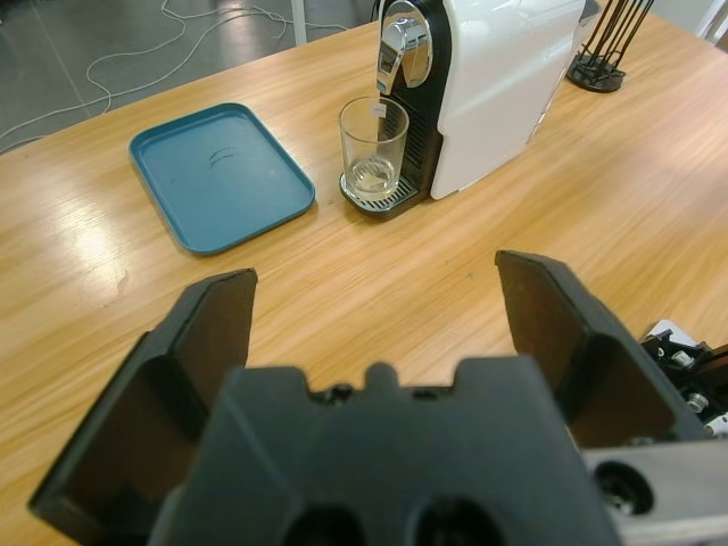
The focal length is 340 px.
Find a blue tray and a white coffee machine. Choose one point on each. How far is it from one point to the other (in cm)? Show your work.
Blue tray: pixel (223, 182), depth ≈ 43.1 cm
White coffee machine: pixel (473, 68), depth ≈ 29.3 cm
Gap in the image plane ≈ 28.3 cm
Depth gap = 43.1 − 29.3 = 13.8 cm
Straight-line distance = √(gap in the image plane² + depth gap²) = √(28.3² + 13.8²) = 31.5 cm
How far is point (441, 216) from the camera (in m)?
0.427
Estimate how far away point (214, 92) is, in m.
0.519
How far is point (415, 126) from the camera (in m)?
0.353
